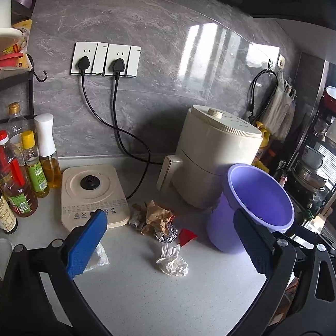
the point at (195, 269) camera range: 306 mm
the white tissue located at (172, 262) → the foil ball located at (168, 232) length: 69 mm
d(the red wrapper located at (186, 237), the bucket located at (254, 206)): 206 mm
